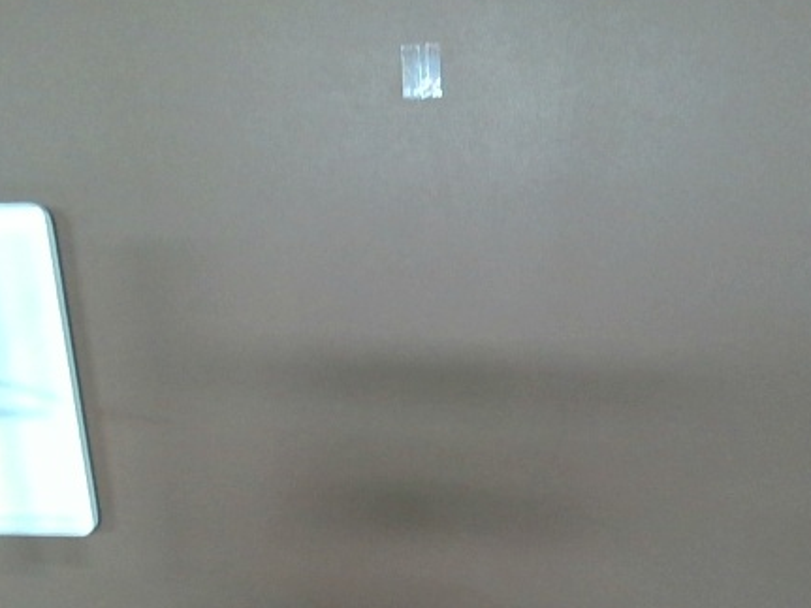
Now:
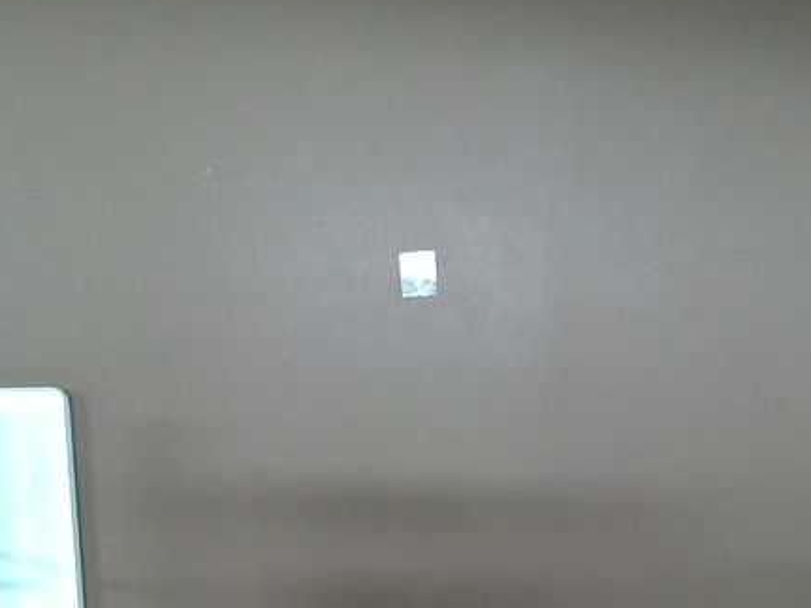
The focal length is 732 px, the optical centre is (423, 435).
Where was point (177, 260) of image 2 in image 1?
[155, 57]
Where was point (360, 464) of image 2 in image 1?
[360, 287]
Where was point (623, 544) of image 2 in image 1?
[636, 375]
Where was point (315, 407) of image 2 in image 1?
[311, 225]
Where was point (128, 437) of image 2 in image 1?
[117, 259]
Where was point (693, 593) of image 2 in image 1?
[706, 427]
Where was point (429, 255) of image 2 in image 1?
[434, 48]
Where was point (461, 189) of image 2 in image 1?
out of view
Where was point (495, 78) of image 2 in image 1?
out of view
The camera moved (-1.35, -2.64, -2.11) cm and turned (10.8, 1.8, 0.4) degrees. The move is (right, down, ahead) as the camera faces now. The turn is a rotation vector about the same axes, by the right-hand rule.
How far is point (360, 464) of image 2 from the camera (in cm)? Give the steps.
Match in image 1: (360, 287)
Lens distortion: small
Without the rotation = (360, 287) rotated by (-10.8, -1.8, -0.4) degrees = (338, 427)
Shift in y = 427 - 464 = -37 px
Pixels from centre = 427 - 435 = -8 px
Depth = (focal length * move down - pixels from centre * move ahead) / shift = (732 * (-2.64) - (-8) * (-2.11)) / (-37) = (-1932.48 - 16.88) / (-37) = -1949.36 / (-37) = 52.7 cm
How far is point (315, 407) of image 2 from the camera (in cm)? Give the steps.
Match in image 1: (311, 225)
Lens distortion: small
Without the rotation = (311, 225) rotated by (-10.8, -1.8, -0.4) degrees = (291, 368)
Shift in y = 368 - 407 = -39 px
Pixels from centre = 368 - 435 = -67 px
Depth = (focal length * move down - pixels from centre * move ahead) / shift = (732 * (-2.64) - (-67) * (-2.11)) / (-39) = (-1932.48 - 141.37) / (-39) = -2073.85 / (-39) = 53.2 cm
